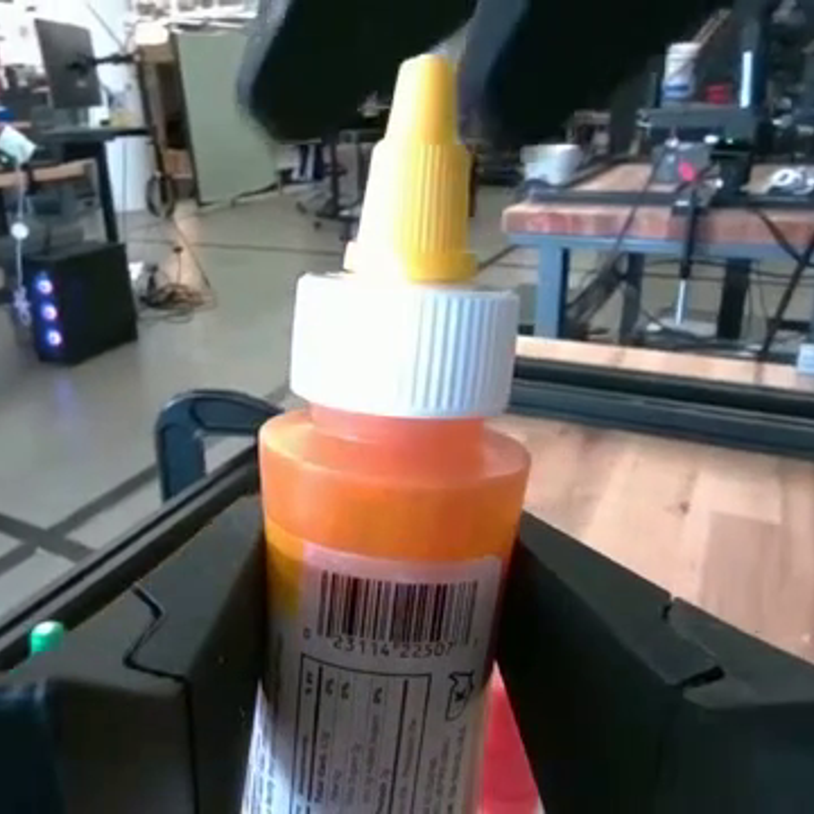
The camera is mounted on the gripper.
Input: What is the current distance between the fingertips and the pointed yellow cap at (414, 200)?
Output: around 51 mm
